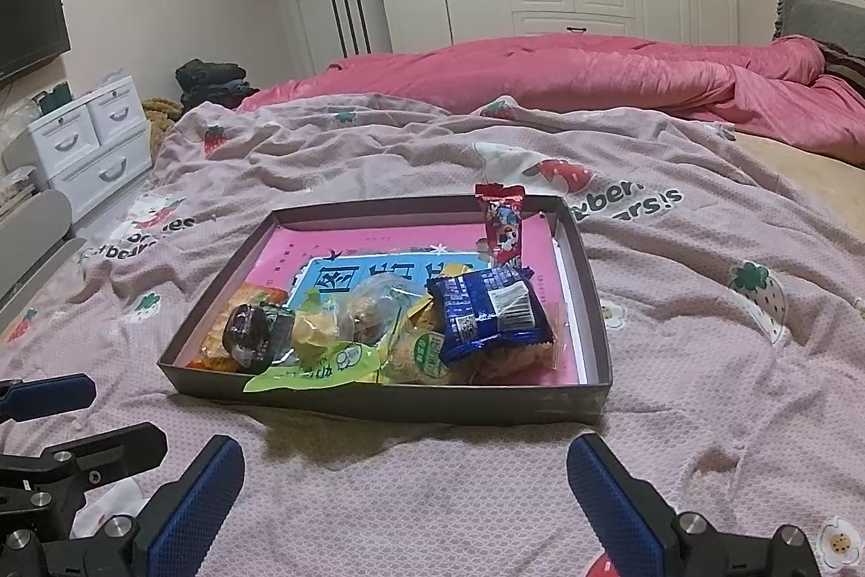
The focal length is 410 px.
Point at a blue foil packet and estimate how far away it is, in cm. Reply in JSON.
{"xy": [488, 308], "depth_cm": 21.6}
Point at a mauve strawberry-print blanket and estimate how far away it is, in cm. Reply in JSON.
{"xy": [385, 570], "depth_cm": 17.1}
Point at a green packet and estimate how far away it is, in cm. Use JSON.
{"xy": [344, 362], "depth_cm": 23.0}
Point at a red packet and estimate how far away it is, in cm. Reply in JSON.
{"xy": [503, 203], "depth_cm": 28.0}
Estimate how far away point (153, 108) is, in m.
1.37
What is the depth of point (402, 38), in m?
2.19
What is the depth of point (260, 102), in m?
0.85
